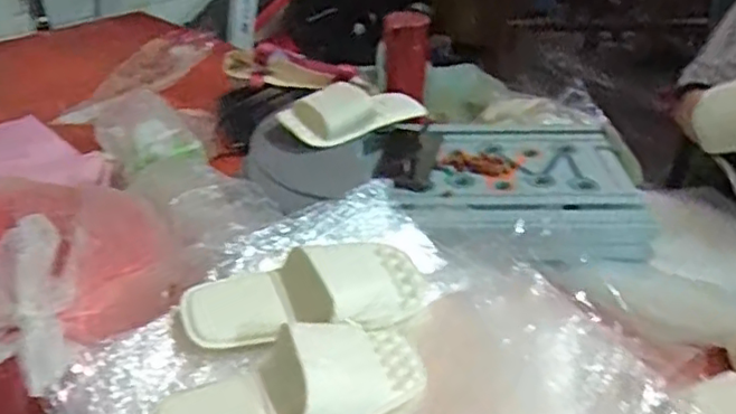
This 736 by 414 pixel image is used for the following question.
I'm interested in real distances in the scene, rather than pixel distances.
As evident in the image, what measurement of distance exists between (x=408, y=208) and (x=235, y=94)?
446 mm

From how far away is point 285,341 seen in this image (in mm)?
617

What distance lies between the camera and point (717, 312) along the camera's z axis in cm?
66.3

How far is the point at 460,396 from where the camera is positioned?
0.569 metres

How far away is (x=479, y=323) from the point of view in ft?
2.069

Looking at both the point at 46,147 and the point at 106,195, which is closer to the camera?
the point at 106,195

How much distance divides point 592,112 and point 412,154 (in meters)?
0.534

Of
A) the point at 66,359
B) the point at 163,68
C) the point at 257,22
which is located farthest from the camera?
the point at 257,22

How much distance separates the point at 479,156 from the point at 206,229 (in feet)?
1.254

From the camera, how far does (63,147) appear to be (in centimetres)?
98.6

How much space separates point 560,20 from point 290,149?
72.08 inches

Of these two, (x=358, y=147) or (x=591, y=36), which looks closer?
(x=358, y=147)

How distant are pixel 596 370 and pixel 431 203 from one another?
28.7 centimetres

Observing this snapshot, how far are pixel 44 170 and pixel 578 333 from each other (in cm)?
68.7

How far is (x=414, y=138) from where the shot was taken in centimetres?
98.0

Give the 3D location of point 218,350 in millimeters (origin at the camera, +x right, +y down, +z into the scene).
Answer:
(-135, 130, 610)

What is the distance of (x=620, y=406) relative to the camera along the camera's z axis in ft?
1.896

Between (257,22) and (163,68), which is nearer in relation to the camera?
(163,68)

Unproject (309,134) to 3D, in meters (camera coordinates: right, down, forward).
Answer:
(-0.075, -0.092, 0.860)

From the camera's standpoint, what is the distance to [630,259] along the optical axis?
2.661 ft

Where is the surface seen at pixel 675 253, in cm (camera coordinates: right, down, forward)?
(38.3, 5.8, 84.1)

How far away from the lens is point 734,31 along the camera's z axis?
1013 millimetres

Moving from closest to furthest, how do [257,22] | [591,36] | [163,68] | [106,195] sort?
1. [106,195]
2. [163,68]
3. [257,22]
4. [591,36]
